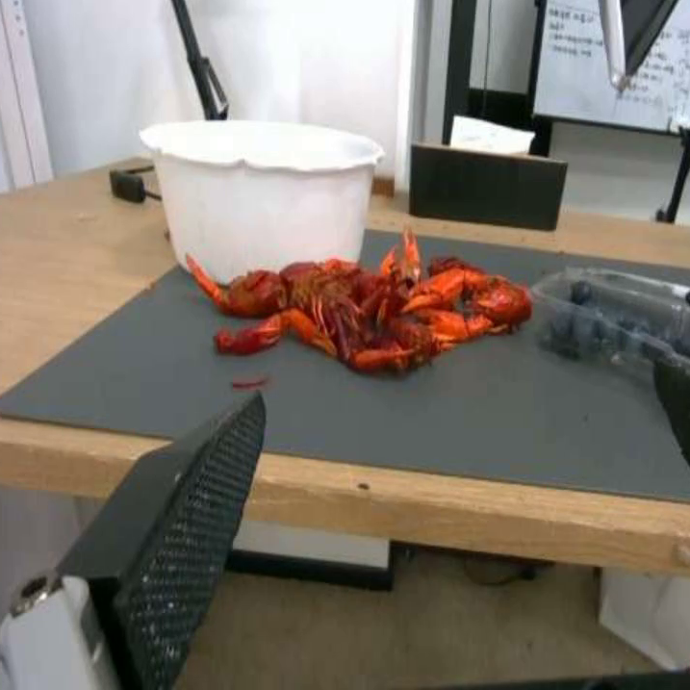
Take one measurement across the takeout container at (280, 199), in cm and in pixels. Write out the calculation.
Physical size ≈ 18.4 cm
Edge pixels: (163, 203), (368, 197)
Size in the image = sqrt((368 - 163)^2 + (203 - 197)^2) = 205 px
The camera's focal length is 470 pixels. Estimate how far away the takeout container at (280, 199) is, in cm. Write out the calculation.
Depth = focal length * physical size / size in the image = 470 * 18.4 / 205 = 42.2 cm
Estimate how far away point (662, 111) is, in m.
2.566
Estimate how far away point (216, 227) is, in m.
0.401
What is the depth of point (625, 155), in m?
2.884
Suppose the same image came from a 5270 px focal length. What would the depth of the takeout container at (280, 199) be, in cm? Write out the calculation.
Depth = focal length * physical size / size in the image = 5270 * 18.4 / 205 = 473.0 cm
